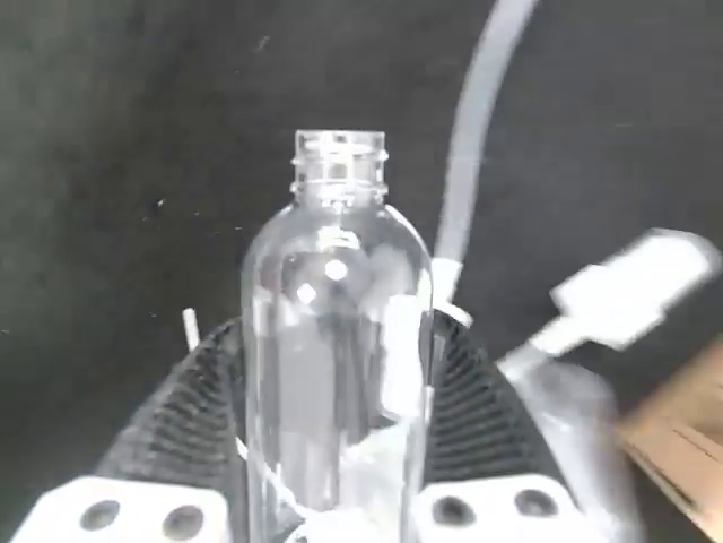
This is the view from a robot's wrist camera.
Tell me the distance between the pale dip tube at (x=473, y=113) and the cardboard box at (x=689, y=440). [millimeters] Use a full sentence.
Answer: The vector from the pale dip tube at (x=473, y=113) to the cardboard box at (x=689, y=440) has a length of 132 mm.
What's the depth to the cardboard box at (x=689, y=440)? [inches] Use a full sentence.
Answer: In this image, the depth of the cardboard box at (x=689, y=440) is roughly 6.8 in.
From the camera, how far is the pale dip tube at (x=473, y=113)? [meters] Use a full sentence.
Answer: Looking through the camera, the pale dip tube at (x=473, y=113) is about 0.171 m away.
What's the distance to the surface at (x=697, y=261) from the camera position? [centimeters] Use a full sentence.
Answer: The z-distance from the camera to the surface at (x=697, y=261) is 17.8 cm.
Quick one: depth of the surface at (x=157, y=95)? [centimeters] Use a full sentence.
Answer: Along the camera's viewing axis, the surface at (x=157, y=95) is 17.3 cm out.
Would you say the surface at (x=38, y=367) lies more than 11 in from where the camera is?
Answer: No
